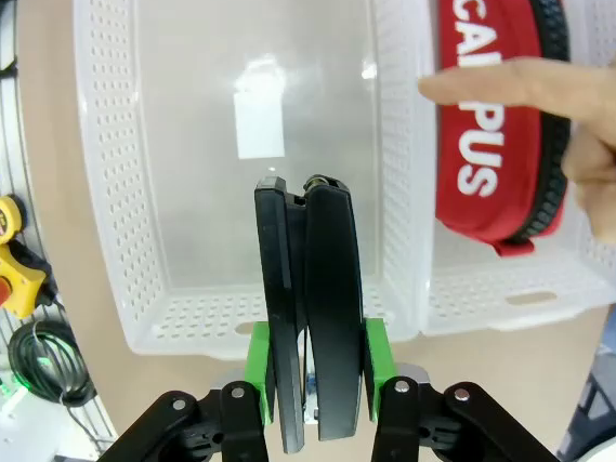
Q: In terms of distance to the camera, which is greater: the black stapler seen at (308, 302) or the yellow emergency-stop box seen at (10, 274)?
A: The yellow emergency-stop box
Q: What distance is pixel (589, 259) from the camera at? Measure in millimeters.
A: 315 millimeters
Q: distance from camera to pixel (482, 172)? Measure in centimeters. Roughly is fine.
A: 25 centimeters
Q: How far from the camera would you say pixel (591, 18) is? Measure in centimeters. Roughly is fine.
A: 25 centimeters
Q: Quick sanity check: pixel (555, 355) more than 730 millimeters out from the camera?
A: No
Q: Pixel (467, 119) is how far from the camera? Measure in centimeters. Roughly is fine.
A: 26 centimeters
